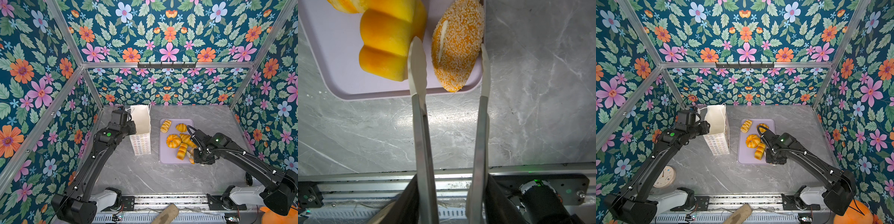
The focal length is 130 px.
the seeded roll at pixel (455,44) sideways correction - 0.7 cm right
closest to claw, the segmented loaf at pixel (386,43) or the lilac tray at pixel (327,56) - the segmented loaf
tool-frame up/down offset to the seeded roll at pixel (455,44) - 8.2 cm up
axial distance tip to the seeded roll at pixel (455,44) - 9.9 cm
